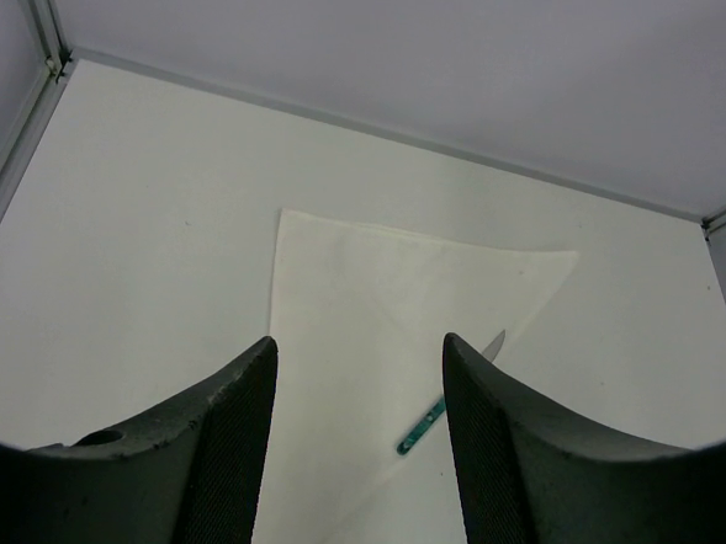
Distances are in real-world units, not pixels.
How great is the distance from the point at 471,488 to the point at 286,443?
457 mm

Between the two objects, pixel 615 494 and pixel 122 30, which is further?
pixel 122 30

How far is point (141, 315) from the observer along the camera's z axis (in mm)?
538

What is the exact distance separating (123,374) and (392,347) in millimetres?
310

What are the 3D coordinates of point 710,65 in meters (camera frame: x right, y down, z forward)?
(0.471, -0.280, 0.651)

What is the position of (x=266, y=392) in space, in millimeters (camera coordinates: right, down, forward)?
(-26, 32, 128)

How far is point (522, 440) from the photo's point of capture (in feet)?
0.239

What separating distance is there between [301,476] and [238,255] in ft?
0.895

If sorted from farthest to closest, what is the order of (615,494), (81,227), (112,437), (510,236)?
(510,236) → (81,227) → (112,437) → (615,494)

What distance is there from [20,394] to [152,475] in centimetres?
52.6

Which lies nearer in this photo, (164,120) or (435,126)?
(164,120)

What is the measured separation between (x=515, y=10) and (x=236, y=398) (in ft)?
2.111

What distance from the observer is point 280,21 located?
62.1 cm

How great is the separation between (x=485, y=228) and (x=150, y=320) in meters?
0.490

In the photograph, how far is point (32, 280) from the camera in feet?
1.701

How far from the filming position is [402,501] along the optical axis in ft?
1.762

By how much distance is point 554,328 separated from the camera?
70.6 centimetres

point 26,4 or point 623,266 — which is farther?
point 623,266

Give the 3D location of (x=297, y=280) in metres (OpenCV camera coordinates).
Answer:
(-0.083, 0.010, 0.614)

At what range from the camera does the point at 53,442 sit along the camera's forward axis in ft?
1.514

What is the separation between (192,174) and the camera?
635 millimetres

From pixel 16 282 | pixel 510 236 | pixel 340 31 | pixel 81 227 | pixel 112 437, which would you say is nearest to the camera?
pixel 112 437

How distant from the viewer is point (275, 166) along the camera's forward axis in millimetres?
680
